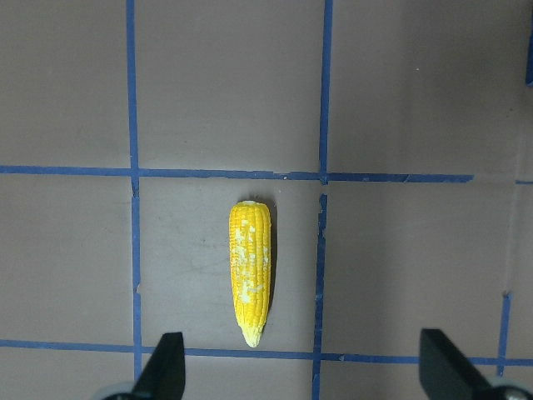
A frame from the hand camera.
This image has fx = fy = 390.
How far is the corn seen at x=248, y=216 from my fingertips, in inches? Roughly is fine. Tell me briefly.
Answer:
roughly 14 in
